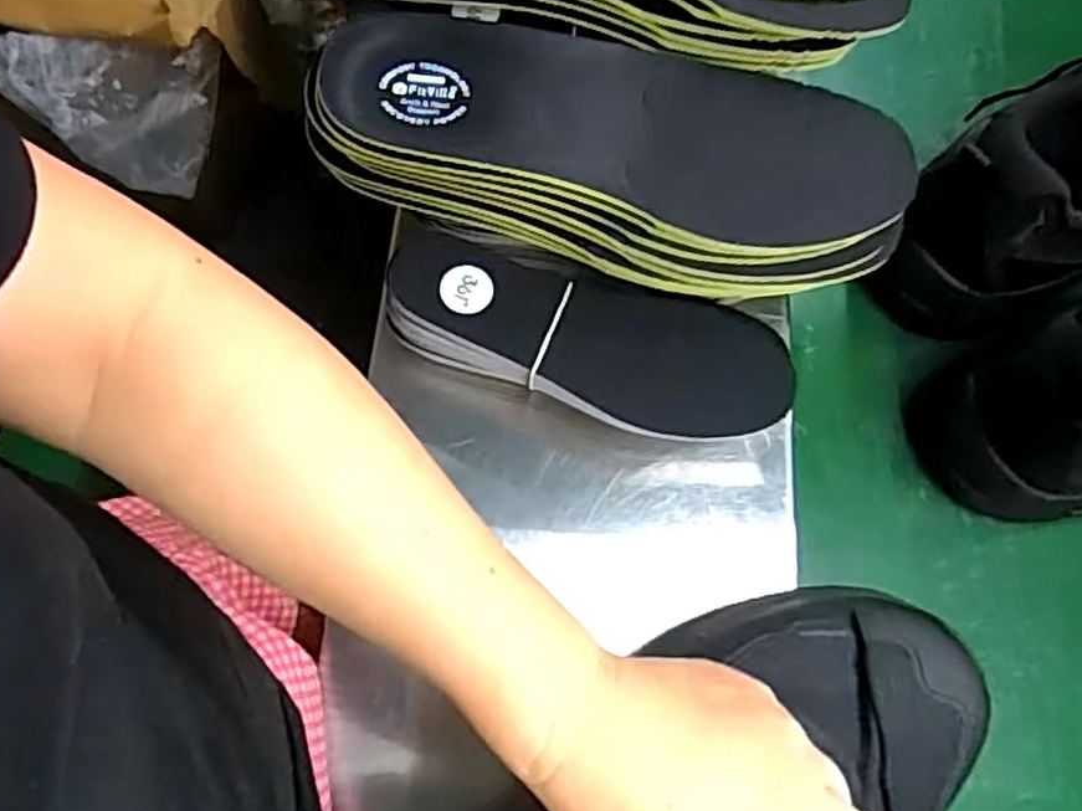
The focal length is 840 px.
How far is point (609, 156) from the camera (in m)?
0.384
